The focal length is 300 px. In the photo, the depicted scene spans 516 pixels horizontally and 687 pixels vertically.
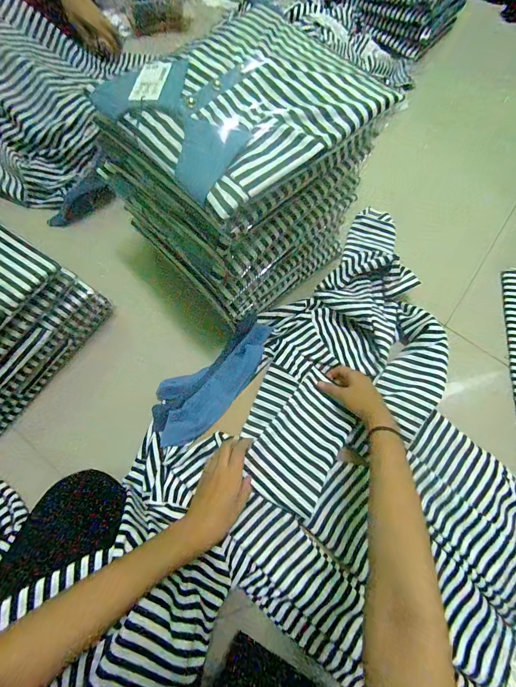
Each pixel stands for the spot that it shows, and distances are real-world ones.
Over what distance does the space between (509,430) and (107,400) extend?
72.9 cm

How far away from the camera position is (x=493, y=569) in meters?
0.423

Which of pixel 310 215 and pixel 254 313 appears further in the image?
pixel 254 313

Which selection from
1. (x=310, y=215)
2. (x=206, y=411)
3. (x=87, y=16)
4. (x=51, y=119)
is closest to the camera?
(x=310, y=215)

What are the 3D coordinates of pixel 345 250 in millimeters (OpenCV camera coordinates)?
(174, -185, 596)

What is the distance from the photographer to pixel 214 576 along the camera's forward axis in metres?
0.403

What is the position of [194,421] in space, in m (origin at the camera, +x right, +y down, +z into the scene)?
(-0.098, 0.118, 0.472)

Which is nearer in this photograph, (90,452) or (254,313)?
(254,313)

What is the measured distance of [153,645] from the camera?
0.346m

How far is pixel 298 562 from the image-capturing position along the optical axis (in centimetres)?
42.4

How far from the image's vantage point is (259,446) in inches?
17.95

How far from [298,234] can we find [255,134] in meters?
0.150

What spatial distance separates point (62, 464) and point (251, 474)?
0.366 metres

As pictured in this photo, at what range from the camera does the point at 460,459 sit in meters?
0.472

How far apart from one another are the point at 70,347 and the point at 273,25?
54.4cm

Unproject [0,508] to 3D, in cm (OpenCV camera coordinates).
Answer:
(-36.1, 23.0, 43.5)

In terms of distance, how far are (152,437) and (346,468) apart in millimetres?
297

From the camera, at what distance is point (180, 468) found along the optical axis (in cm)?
45.2

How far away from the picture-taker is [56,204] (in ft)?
2.012

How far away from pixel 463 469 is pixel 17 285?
68.4cm

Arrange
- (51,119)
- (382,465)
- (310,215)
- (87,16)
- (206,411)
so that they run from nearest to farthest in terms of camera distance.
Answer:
(382,465) < (310,215) < (206,411) < (51,119) < (87,16)

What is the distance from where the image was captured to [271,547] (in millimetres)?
432

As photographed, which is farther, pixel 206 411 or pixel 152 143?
pixel 206 411
